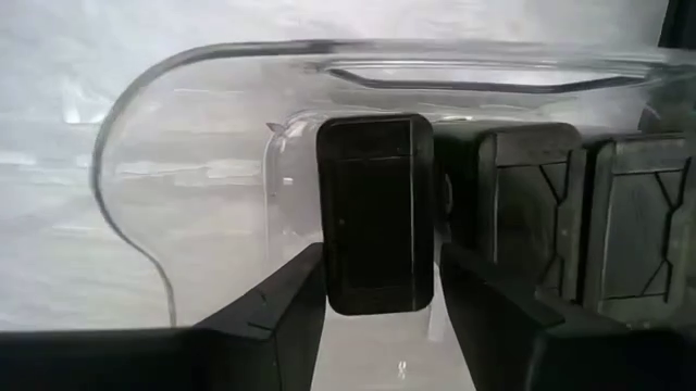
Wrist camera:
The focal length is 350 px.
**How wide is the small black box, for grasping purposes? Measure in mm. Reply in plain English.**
About 31 millimeters.

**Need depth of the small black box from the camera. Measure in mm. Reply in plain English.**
Estimated at 97 millimeters.

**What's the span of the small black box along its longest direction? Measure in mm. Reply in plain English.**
I'd put the small black box at 56 millimeters.

